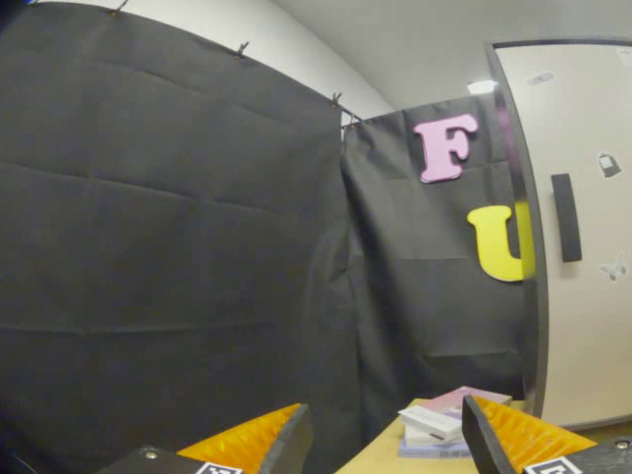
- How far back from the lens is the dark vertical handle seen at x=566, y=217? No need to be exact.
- Around 35 cm.
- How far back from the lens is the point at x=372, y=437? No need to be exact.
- Around 106 cm.
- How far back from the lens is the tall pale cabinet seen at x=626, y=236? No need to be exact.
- Around 31 cm.
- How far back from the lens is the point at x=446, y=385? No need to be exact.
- Around 95 cm.
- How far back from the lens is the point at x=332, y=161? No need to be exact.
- Around 145 cm.
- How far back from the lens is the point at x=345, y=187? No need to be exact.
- Around 146 cm.
